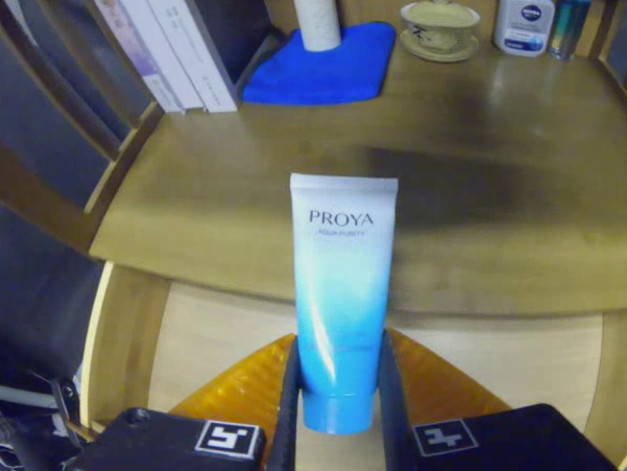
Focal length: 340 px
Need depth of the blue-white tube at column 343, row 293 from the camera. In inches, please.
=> around 4.7in
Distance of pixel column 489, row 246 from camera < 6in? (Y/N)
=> N
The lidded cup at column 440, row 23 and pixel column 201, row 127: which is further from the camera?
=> pixel column 201, row 127
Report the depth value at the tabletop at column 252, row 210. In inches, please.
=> around 9.8in
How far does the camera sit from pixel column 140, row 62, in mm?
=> around 259mm
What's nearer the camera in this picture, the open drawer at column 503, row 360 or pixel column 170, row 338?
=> the open drawer at column 503, row 360
